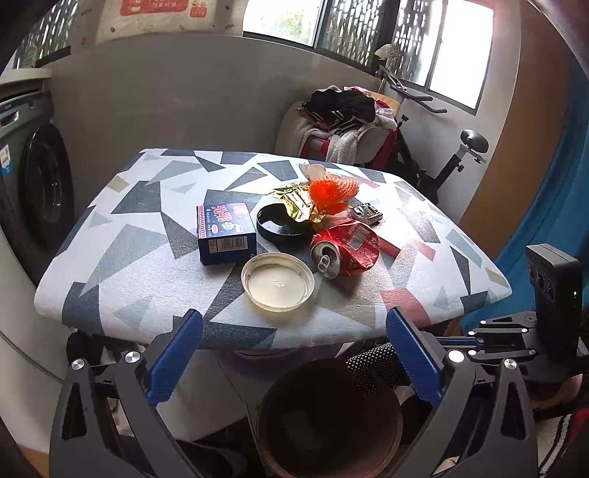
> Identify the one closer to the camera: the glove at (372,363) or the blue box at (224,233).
The glove, I think.
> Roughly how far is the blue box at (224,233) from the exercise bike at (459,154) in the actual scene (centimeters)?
approx 146.6cm
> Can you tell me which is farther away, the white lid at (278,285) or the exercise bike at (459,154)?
That's the exercise bike.
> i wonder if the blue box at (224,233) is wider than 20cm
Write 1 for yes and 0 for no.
0
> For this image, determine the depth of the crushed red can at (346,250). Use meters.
It's about 0.284m away.
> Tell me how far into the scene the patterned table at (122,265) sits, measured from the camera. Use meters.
The depth is 0.254m.
